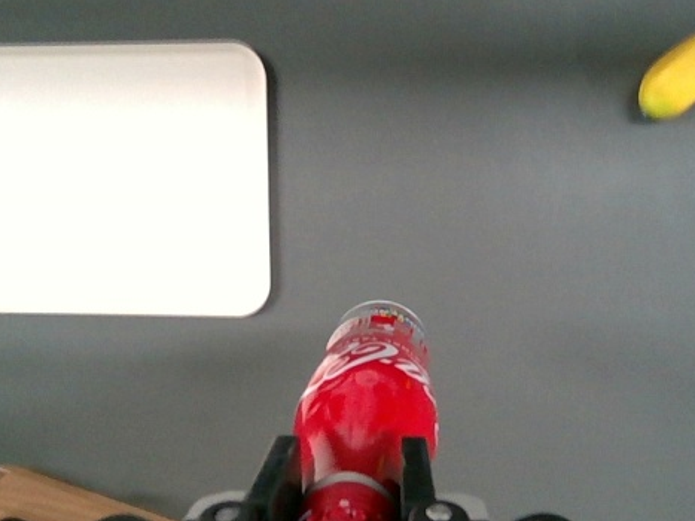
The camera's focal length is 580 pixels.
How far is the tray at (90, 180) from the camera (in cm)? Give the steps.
True size ≈ 26.9 cm
Edge pixels: (81, 45), (86, 314)
Apparent size = √((86 - 81)² + (314 - 45)²) = 269 px
Distance from the camera = focal length × true size / apparent size = 580 × 26.9 / 269 = 58.0 cm
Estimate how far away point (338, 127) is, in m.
0.56
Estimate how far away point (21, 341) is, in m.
0.59
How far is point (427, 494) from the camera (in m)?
0.12
